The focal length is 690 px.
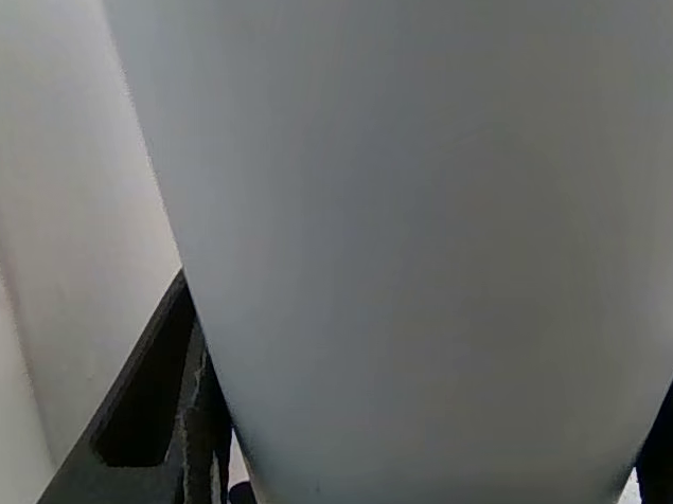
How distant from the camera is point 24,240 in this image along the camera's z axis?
0.109 metres

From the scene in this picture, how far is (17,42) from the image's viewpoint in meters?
0.100

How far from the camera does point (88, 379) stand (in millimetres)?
131

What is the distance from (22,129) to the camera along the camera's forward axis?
0.103 m

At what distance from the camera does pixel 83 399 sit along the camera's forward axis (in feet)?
0.429

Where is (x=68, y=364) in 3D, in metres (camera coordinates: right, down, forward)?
(-0.048, 0.020, 0.124)

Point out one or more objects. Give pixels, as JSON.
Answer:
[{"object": "cup", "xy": [464, 217]}]

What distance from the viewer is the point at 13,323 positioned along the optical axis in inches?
4.38

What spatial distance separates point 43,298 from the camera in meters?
0.115

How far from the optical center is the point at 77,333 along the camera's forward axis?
125 millimetres
